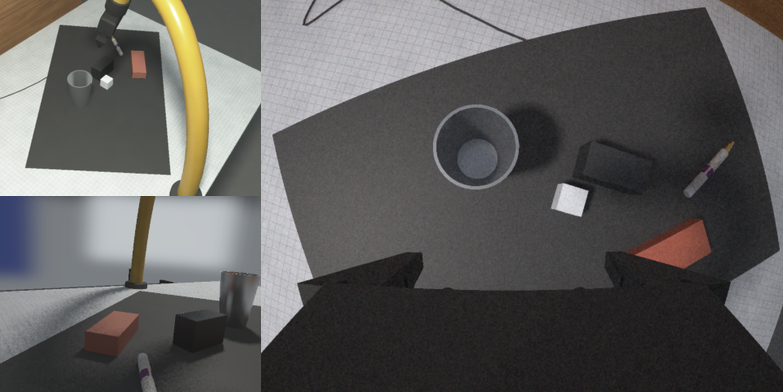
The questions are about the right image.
The distance from the camera to the box seen at <612, 168> is 39.6 cm.
The range from the camera to the cup seen at <475, 146> is 42.5 cm.
The marker seen at <708, 171> has a depth from the camera of 45.2 cm.
The distance between the lens and the block seen at <570, 200> is 41.0 cm.
The distance of the cup seen at <475, 146> from the block seen at <570, 200> is about 13.0 cm.
From the viewpoint of this photo, the point at <492, 83> is 43.1 cm away.
The z-distance from the camera to the point at <629, 64> is 45.3 cm.
